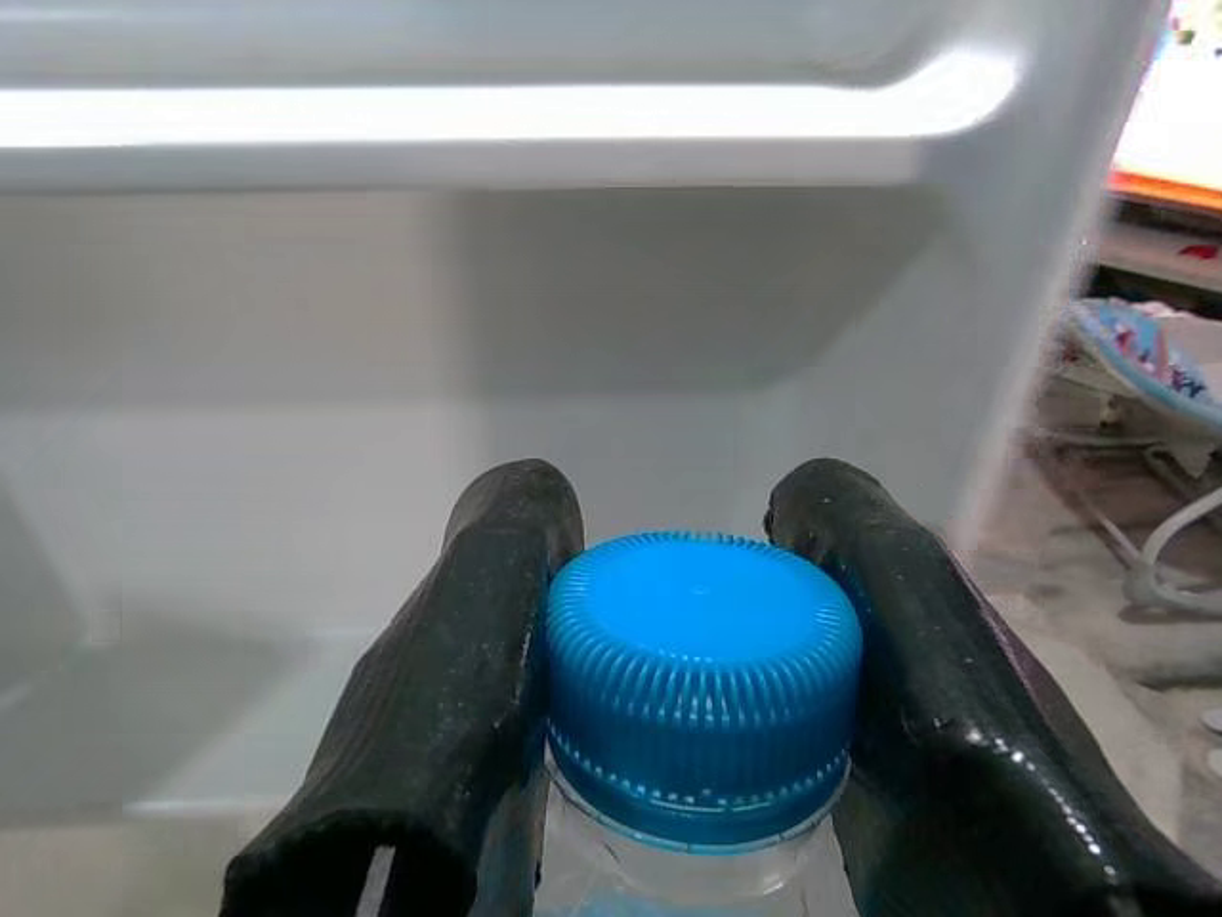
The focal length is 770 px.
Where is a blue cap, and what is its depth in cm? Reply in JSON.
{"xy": [707, 650], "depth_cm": 6.2}
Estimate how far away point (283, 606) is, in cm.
28.8
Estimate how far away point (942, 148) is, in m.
0.128
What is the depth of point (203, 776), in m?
0.263
